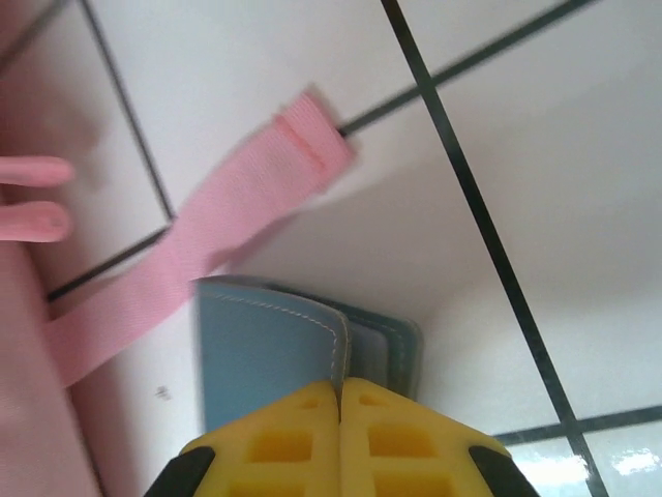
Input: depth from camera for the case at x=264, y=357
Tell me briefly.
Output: Looks like 0.122 m.
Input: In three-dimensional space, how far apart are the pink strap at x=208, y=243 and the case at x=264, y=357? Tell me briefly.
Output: That's roughly 0.048 m.
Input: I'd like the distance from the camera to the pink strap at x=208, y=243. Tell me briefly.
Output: It's roughly 0.146 m from the lens.
